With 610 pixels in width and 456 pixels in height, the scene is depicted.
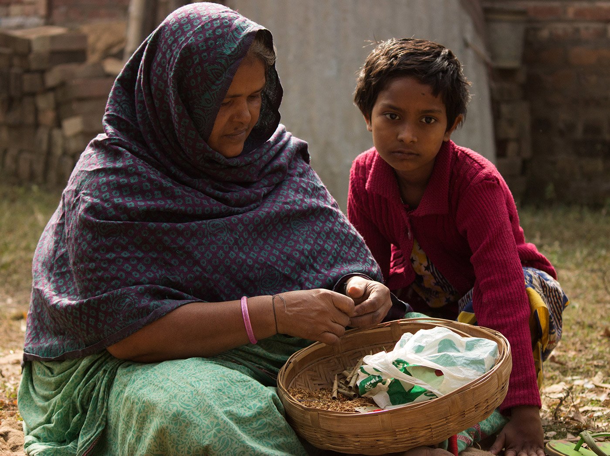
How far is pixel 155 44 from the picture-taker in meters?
2.39

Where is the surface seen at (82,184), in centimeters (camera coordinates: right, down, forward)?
(-73, -14, 227)

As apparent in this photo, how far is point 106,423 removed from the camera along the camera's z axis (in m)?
2.18

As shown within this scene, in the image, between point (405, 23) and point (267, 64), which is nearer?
point (267, 64)

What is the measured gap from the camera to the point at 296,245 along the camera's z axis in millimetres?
2502

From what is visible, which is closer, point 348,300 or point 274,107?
point 348,300

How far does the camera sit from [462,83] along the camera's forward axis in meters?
2.78

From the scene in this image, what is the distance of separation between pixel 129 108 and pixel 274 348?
99 centimetres

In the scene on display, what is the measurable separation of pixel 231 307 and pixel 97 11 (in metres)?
6.76

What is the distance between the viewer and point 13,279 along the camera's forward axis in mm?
4980

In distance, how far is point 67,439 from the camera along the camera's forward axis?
225cm

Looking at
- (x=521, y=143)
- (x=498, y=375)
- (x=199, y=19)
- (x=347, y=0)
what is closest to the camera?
(x=498, y=375)

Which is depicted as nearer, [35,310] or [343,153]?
[35,310]

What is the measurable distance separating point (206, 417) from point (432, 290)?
150 cm

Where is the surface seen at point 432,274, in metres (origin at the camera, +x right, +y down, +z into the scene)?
(0.56, 0.20, 3.04)

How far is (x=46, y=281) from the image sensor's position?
235 cm

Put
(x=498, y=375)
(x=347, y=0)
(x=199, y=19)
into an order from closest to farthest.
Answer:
1. (x=498, y=375)
2. (x=199, y=19)
3. (x=347, y=0)

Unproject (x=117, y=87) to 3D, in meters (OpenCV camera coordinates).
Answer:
(-0.67, -0.50, 2.46)

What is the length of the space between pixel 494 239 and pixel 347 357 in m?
0.73

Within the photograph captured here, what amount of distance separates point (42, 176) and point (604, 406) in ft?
22.8

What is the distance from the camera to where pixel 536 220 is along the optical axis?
6406mm

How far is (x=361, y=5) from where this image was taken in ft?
19.6

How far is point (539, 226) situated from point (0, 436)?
195 inches
